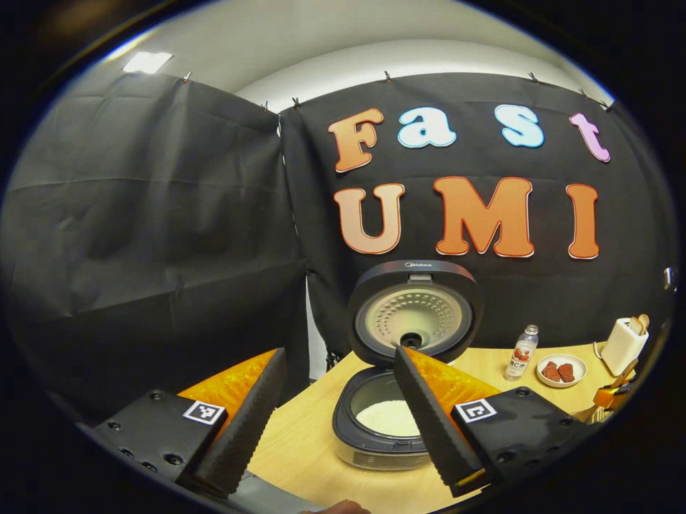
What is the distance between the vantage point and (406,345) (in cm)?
39.6

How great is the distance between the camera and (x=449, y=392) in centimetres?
8.2

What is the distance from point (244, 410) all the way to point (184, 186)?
0.84 meters

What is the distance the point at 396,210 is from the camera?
891 mm

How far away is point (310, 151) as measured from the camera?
1.14m

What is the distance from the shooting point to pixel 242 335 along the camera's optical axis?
32.58 inches

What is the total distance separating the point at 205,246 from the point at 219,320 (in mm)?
310

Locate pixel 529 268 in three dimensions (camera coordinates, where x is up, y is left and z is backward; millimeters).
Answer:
(-41, -664, -613)

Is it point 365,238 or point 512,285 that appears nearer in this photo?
point 512,285

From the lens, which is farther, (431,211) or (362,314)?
(431,211)

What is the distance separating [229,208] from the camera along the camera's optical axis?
82.8 centimetres

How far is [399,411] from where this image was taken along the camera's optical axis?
38.9cm

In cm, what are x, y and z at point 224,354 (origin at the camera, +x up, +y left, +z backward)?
(-43.0, 45.9, -72.3)

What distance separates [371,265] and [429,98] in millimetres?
918

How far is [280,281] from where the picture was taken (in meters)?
1.07

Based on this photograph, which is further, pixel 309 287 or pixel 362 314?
pixel 309 287

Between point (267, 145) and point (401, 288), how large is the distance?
46.87 inches
